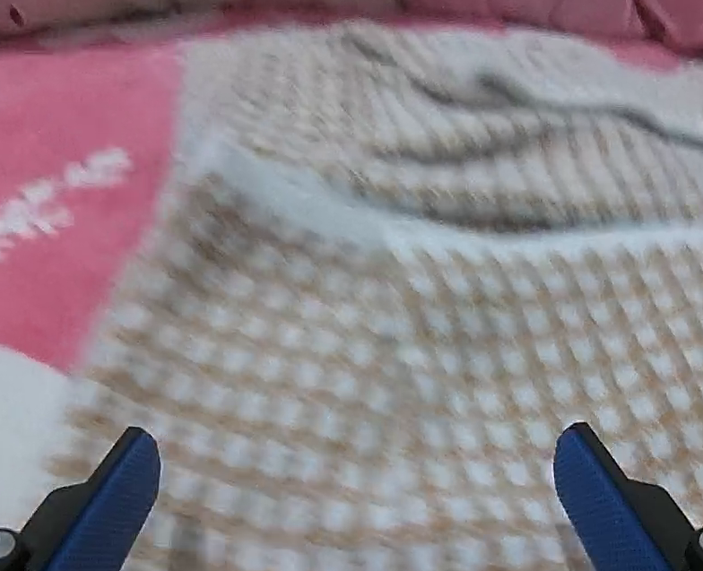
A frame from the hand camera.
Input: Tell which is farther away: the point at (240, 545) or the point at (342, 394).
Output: The point at (342, 394).
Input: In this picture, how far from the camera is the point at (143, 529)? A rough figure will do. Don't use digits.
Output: Twelve centimetres.
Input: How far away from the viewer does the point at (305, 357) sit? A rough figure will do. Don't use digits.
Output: Sixteen centimetres.
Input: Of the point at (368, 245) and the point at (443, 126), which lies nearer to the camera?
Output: The point at (368, 245).
